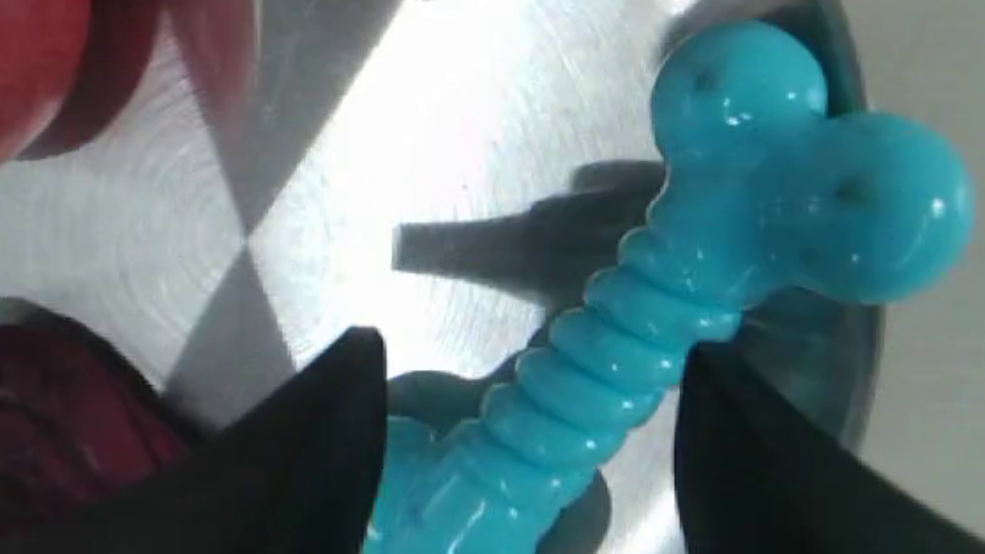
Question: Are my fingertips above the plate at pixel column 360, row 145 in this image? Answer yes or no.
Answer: no

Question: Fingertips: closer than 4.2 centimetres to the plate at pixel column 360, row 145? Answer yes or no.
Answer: no

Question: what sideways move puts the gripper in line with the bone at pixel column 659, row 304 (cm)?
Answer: right by 2.3 centimetres

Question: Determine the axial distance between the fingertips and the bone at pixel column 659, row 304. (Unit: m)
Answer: 0.030 metres

